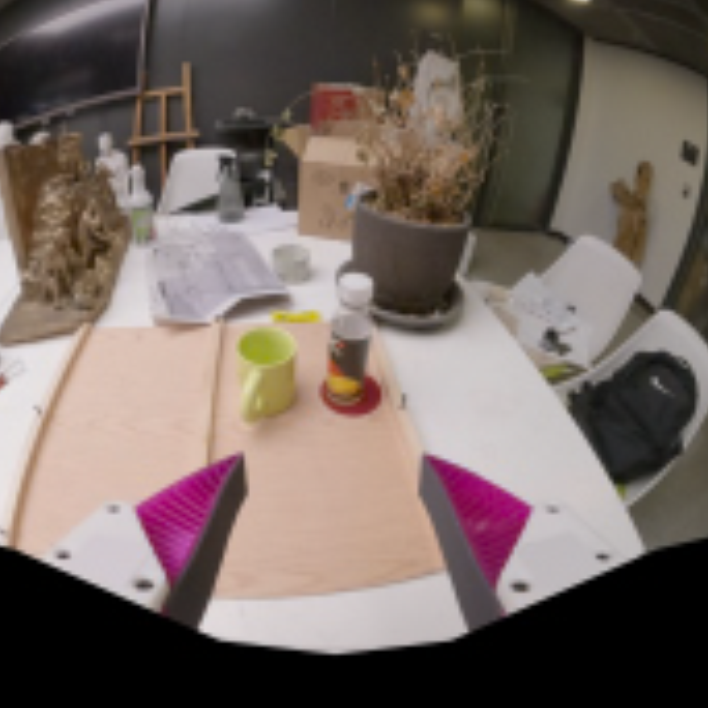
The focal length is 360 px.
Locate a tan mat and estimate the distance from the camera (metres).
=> (130, 424), 0.430 metres
